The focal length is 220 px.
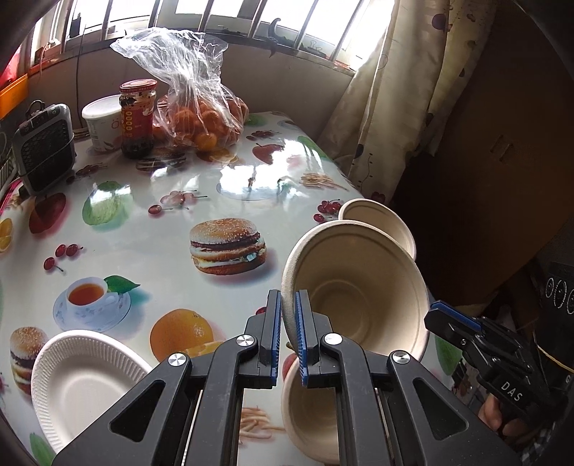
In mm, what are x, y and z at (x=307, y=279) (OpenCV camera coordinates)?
(17, 29, 164)

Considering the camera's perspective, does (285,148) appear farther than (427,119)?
No

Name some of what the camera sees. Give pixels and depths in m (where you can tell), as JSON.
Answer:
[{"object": "tilted bowl", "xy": [359, 298], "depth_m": 0.188}, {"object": "bench", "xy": [144, 233], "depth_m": 0.233}, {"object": "white tub", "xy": [100, 122]}, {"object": "red-lidded jar", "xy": [137, 120], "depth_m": 0.257}, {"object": "small heater", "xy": [45, 147]}]

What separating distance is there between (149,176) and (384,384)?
14.71 inches

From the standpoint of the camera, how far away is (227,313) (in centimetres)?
21.4

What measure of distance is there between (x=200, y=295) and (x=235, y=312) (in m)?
0.042

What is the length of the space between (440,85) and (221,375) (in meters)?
0.986

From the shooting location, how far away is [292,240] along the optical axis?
0.304m

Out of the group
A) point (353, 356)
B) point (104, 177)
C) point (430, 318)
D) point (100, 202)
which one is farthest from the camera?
point (104, 177)

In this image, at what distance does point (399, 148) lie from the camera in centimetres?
49.5

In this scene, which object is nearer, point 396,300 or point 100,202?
point 396,300

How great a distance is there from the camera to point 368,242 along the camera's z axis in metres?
0.177

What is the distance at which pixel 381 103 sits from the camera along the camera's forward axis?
44.6cm

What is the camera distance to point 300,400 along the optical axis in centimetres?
15.2

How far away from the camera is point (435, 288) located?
84.3 centimetres

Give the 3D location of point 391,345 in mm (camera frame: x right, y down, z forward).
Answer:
(88, 88, 154)

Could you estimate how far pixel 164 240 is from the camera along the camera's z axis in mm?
238

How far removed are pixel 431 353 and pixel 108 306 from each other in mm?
422
